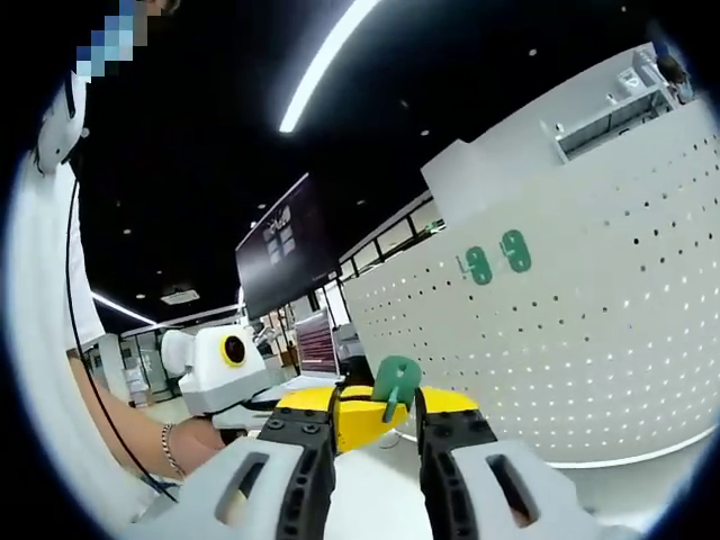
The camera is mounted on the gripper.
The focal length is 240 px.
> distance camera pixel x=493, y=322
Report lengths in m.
Around 0.253 m
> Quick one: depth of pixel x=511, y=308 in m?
Around 0.232 m
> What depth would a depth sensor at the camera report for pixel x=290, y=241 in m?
Around 0.751 m
